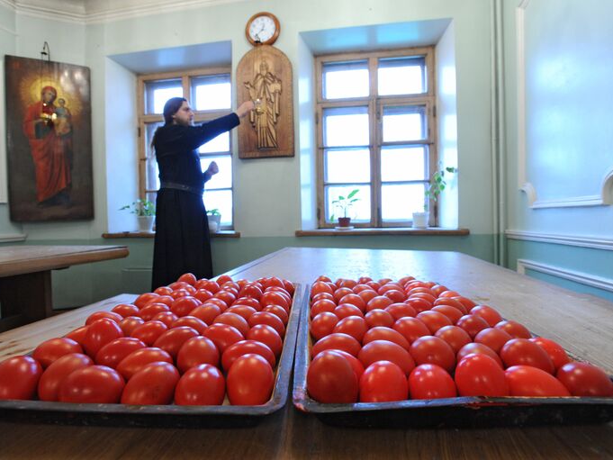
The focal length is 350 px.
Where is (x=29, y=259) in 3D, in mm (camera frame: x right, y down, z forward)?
(-1126, 121, 1418)

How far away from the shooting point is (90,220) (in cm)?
343

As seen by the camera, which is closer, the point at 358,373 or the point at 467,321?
the point at 358,373

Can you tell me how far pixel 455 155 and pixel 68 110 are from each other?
3535mm

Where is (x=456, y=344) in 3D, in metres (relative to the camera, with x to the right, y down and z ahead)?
(0.23, 0.18, 0.54)

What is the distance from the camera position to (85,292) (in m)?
3.47

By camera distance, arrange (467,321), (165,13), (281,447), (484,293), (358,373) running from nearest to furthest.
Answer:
1. (281,447)
2. (358,373)
3. (467,321)
4. (484,293)
5. (165,13)

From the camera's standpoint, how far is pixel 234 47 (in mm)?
3155

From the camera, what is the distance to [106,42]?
3.38 m

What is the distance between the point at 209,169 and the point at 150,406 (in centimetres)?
274

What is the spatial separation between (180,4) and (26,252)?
2.63m

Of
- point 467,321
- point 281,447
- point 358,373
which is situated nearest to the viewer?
point 281,447

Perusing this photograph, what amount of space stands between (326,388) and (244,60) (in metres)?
3.25

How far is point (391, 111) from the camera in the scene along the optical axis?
342 centimetres

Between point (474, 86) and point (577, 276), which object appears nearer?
point (577, 276)

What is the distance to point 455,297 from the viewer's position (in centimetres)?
80

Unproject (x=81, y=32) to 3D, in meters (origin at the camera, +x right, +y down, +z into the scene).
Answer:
(-2.18, -1.91, 3.39)

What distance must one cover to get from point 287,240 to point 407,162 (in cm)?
139

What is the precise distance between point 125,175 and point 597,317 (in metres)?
3.87

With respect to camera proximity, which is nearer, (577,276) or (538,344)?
(538,344)

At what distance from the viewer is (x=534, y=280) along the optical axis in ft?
4.09

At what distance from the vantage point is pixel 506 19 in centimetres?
269

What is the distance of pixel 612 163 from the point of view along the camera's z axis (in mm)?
1545
